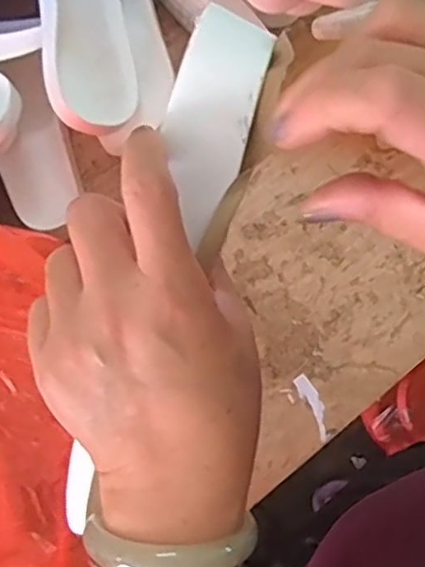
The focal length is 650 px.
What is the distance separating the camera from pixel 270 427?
2.209ft

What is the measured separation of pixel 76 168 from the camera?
78.3 centimetres

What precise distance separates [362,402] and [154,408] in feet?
1.583

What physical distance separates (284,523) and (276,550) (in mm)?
58

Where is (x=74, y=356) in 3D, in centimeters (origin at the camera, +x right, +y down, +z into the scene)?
(-5.0, 2.7, 24.0)

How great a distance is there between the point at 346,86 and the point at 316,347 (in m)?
0.530

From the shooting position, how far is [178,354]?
23.5cm

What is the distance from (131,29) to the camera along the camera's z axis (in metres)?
0.760

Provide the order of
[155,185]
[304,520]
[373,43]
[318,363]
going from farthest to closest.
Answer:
[304,520]
[318,363]
[155,185]
[373,43]

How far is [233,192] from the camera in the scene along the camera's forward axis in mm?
272

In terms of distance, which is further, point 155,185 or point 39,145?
point 39,145

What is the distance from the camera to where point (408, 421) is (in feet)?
3.865

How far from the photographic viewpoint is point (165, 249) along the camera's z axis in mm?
236

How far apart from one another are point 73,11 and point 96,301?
56.1cm

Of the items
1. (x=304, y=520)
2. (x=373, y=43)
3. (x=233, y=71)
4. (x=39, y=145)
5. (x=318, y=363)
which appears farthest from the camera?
(x=304, y=520)

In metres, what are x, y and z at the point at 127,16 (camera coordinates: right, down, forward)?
(-0.092, -0.293, 0.763)

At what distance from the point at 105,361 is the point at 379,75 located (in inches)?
5.25

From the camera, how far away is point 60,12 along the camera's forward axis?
70.2 cm

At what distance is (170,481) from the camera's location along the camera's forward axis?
0.791ft

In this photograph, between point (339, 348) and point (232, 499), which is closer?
point (232, 499)

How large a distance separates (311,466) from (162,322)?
1174 millimetres

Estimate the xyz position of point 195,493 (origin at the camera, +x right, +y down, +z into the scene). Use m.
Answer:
(-0.007, 0.079, 0.239)

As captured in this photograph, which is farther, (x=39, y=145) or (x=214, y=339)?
(x=39, y=145)
